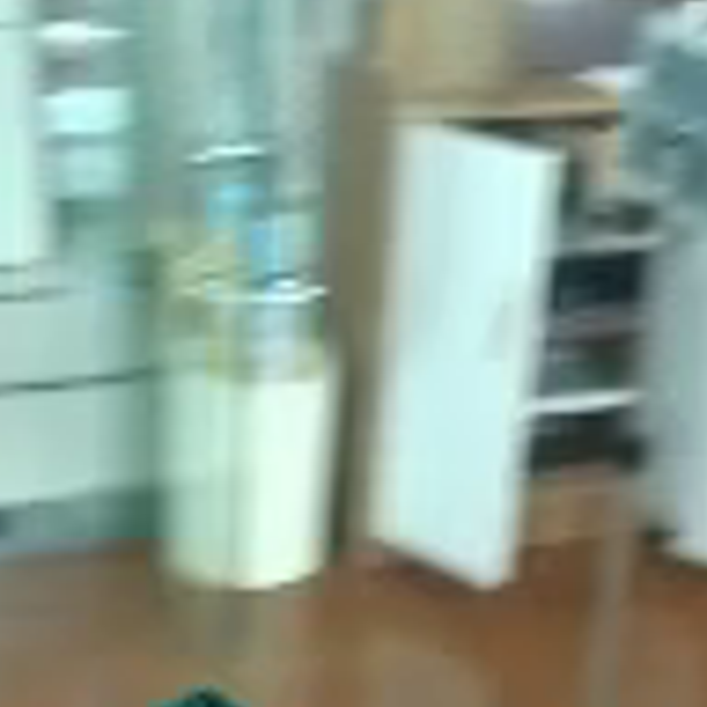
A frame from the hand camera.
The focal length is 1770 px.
The spot at 394,3 sits 3.71 metres from the camera.
Relative to the camera, the spot at 452,84 sits at a depth of 3.82 metres.
The distance between the lens and the spot at 254,438 is 3.92 metres.
The spot at 460,158 and the spot at 254,438 are 0.74 metres apart.
